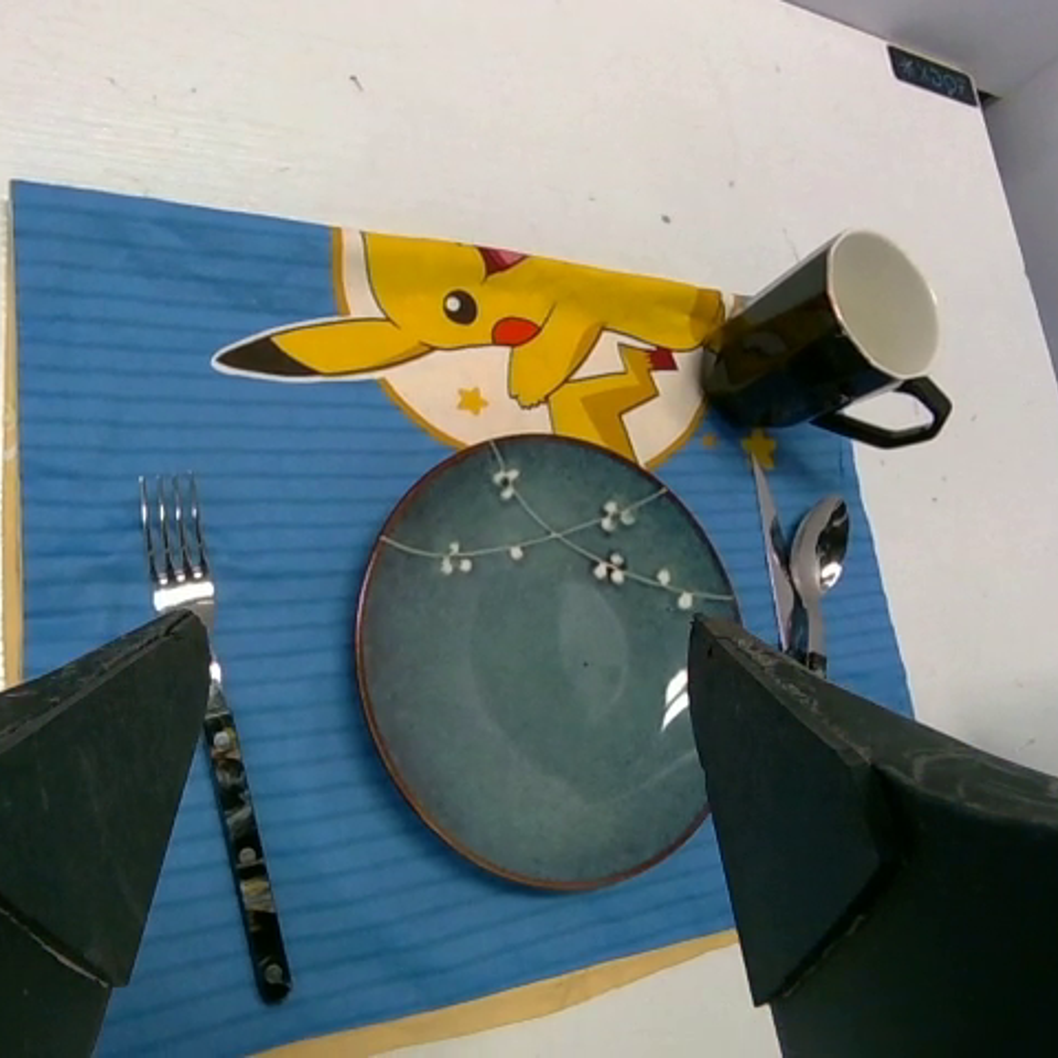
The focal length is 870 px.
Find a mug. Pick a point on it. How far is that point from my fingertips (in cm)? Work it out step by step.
Where the fingertips would meet: pixel (443, 635), depth ≈ 14.9 cm
Mug: pixel (840, 331), depth ≈ 41.9 cm
Forward = object depth − fingertip depth = 41.9 − 14.9 = 27.0 cm
Right of the fingertips ≈ 18.3 cm
Down from the fingertips ≈ -11.7 cm
Distance = √(forward² + right² + down²) = √(27.0² + 18.3² + (-11.7)²) = 34.7 cm
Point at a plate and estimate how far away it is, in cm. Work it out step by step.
Position in the image: (538, 578)
Edge pixels: (506, 876), (575, 441)
Span in pixels = √((575 − 506)² + (876 − 441)²) = 440 px
Actual span ≈ 20.9 cm
Depth = focal length × actual span ÷ span in pixels = 870 × 20.9 ÷ 440 = 41.3 cm
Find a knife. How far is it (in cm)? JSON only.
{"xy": [779, 552], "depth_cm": 51.4}
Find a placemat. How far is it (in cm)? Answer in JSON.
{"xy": [307, 430], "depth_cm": 40.1}
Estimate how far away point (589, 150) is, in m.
0.528
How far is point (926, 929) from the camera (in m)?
0.070
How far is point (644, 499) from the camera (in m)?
0.454
